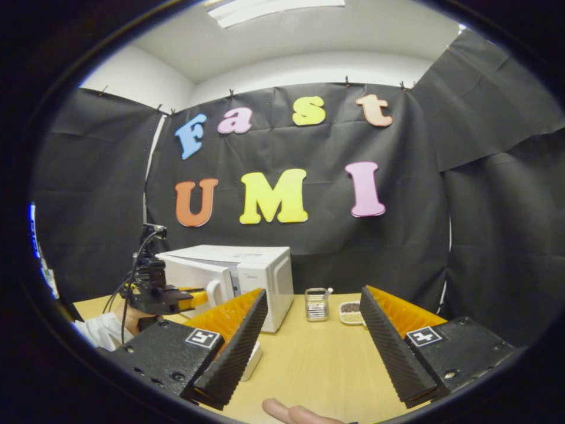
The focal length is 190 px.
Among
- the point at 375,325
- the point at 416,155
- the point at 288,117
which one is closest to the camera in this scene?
the point at 375,325

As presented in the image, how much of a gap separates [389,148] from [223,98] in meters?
1.20

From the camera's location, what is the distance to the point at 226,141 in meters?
1.07

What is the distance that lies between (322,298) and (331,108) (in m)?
1.10

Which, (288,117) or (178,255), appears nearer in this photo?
(178,255)

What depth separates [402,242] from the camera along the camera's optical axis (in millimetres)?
749

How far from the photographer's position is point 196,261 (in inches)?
20.79

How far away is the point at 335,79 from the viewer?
0.96 m

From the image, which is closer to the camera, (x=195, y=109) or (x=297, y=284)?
(x=297, y=284)

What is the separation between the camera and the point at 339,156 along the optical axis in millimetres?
889

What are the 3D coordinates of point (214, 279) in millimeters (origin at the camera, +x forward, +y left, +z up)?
(434, 178, -192)

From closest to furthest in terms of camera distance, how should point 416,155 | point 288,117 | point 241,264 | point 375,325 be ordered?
point 375,325
point 241,264
point 416,155
point 288,117

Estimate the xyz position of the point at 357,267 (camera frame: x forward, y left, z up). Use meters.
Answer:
(0.802, -0.348, -0.296)

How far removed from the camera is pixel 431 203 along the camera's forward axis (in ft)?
2.31

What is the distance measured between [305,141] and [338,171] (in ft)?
0.87

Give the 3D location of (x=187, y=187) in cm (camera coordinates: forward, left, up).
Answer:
(106.4, 59.5, 17.2)

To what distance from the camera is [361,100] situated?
88.0cm

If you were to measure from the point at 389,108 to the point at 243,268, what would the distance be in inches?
46.68

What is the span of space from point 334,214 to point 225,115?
1.03 metres

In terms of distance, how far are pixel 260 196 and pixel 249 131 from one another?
47.2 cm

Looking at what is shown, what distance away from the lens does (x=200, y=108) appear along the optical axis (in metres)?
1.17

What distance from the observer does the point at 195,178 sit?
1.07 m
